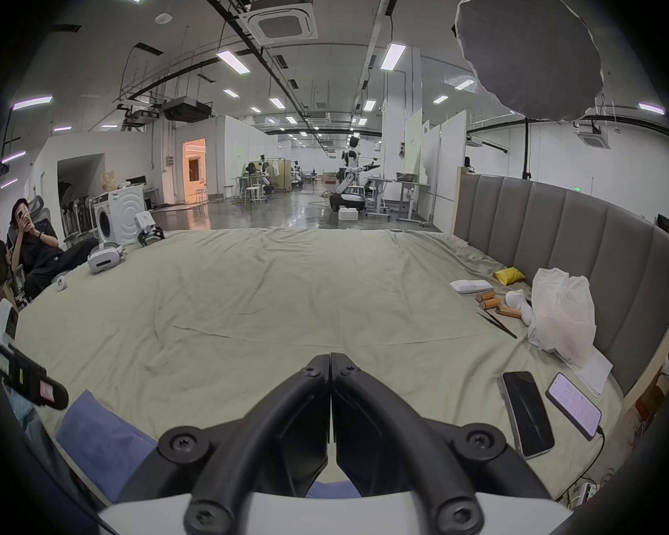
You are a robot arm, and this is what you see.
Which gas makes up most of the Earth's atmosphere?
Nitrogen
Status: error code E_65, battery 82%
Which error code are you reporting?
I'm reporting error code E_65.
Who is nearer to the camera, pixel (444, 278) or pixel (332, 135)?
pixel (444, 278)
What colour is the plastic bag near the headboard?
The plastic bag is white.
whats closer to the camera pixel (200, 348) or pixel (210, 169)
pixel (200, 348)
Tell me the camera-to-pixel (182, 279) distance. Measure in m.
0.512 meters
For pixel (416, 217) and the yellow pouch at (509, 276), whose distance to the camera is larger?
pixel (416, 217)
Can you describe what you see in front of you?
I see a bed with a pale green sheet, with phones, a white plastic bag and other small items on it, in a large workshop-like room where a person in dark clothes sits off to the left.
